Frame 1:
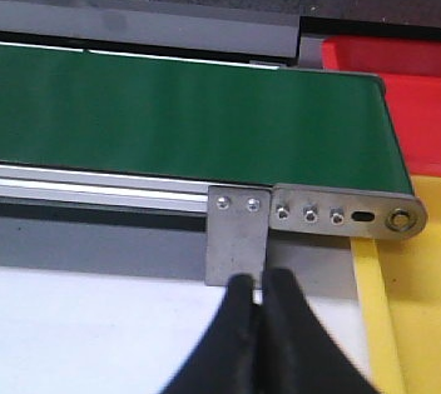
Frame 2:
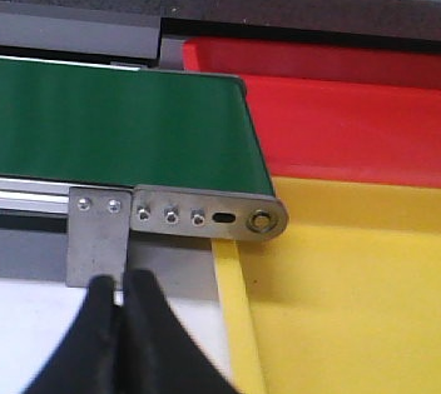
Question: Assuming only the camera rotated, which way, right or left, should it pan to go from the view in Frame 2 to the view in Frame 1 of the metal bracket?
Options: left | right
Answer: left

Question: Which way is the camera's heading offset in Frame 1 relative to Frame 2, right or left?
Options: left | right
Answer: left

